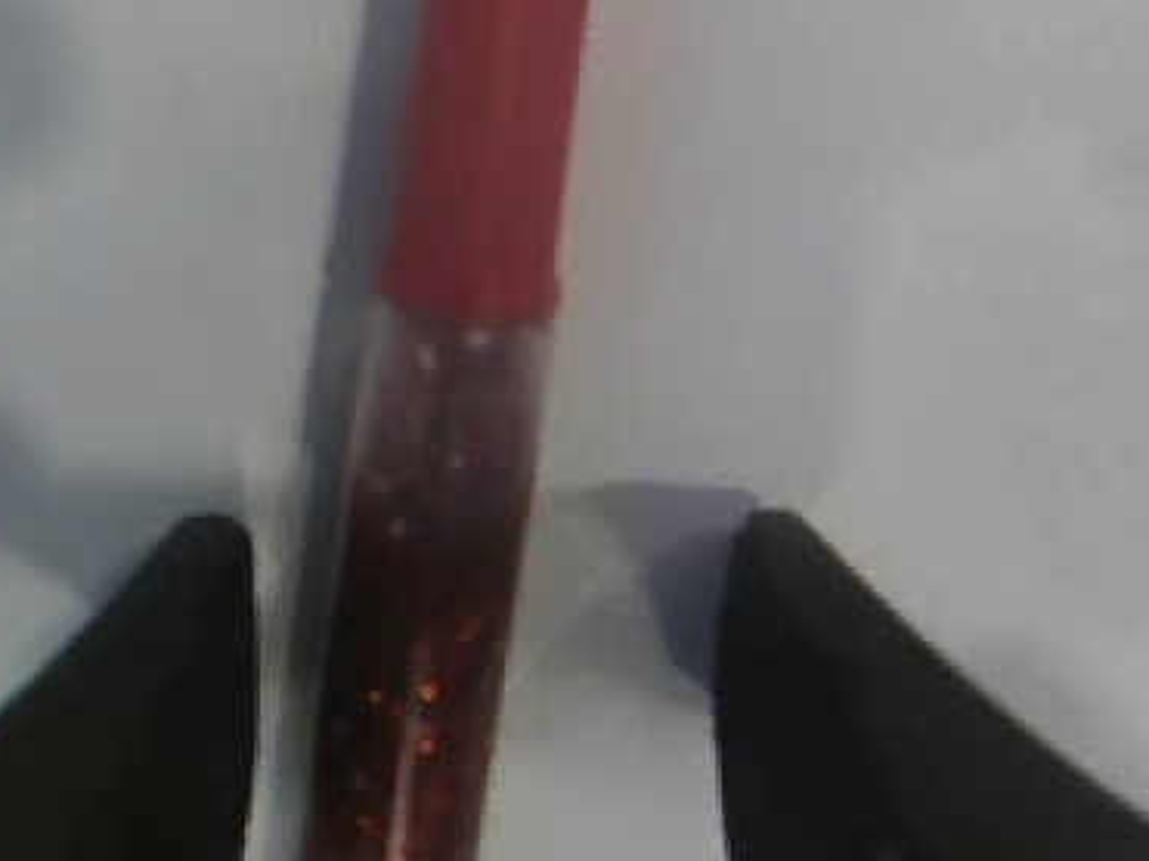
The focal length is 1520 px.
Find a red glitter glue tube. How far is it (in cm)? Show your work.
Pixel: (444, 441)
Endpoints: (357, 430), (535, 456)
Size in pixels = sqrt((535 - 357)^2 + (456 - 430)^2) = 180 px
Real size ≈ 1.4 cm
Distance = focal length * real size / size in pixels = 1520 * 1.4 / 180 = 11.8 cm
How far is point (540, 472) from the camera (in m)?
0.124
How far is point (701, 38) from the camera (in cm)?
11.9
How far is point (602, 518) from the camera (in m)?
0.124
